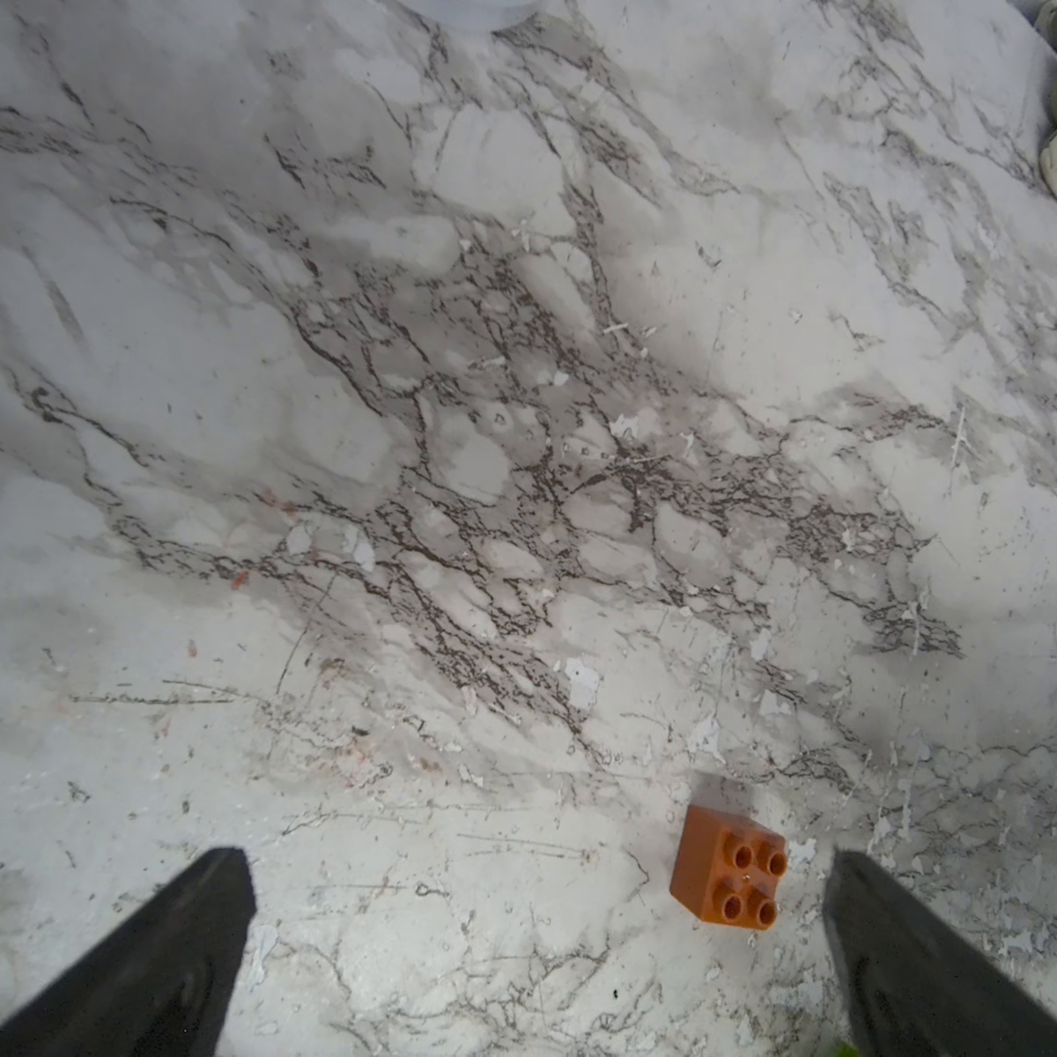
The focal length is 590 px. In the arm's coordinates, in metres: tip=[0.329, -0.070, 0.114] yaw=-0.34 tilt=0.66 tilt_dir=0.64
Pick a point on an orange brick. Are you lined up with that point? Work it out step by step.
Orange brick: at (728, 868)
Going straight down, the gripper lands at: (401, 731)
Offset right in the image ≈ 0.110 m
Offset up in the image ≈ -0.049 m
Image right, in the arm's axes = (cos(yaw), sin(yaw)) = (cos(-0.34), sin(-0.34)) = (0.943, -0.333)
Image up, in the arm's axes = (-sin(yaw), cos(yaw)) = (0.333, 0.943)
Move = offset right * image right + offset up * image up = 0.110 * (0.943, -0.333) + (-0.049) * (0.333, 0.943) = (0.087, -0.083) m
Goal = tip + move = (0.329, -0.070) + (0.087, -0.083) = (0.416, -0.153) m
Length of the move = sqrt(0.087^2 + (-0.083)^2) = 0.120 m
Lined up (within 0.02 m)? 0.120 >= 0.02, so no
